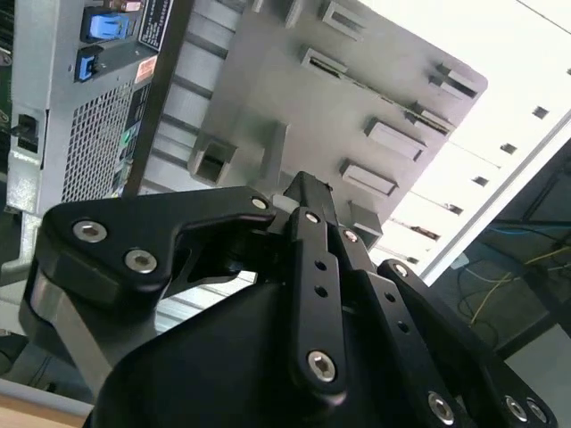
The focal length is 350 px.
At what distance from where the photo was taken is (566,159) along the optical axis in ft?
3.67

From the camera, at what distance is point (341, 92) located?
315 mm

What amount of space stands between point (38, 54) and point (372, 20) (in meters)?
0.24

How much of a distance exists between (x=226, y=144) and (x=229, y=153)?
16 mm

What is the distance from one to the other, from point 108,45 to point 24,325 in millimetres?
218

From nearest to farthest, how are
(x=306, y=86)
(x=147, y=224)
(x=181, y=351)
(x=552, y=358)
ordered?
1. (x=181, y=351)
2. (x=147, y=224)
3. (x=306, y=86)
4. (x=552, y=358)

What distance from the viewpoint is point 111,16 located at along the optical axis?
0.585ft

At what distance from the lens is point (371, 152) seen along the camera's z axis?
343 millimetres

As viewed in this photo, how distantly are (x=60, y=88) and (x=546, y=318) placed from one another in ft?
6.88

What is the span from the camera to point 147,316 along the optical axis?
75mm

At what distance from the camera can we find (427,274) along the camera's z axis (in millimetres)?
431

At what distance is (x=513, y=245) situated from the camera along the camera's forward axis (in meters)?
1.34

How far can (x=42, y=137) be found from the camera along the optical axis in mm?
176

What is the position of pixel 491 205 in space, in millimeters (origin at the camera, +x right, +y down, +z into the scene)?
(223, -6, 378)

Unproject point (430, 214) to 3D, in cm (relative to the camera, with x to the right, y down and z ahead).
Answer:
(16.1, 0.3, 38.7)

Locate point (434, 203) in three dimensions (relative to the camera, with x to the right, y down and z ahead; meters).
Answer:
(0.163, -0.008, 0.382)

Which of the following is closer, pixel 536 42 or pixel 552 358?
pixel 536 42

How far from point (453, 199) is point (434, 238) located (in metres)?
0.05

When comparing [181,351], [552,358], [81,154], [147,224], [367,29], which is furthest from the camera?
[552,358]

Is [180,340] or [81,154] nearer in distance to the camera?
[180,340]

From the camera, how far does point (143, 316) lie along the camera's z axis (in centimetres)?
7.5

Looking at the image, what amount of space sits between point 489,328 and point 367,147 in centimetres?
176.9

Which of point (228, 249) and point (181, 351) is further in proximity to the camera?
point (228, 249)
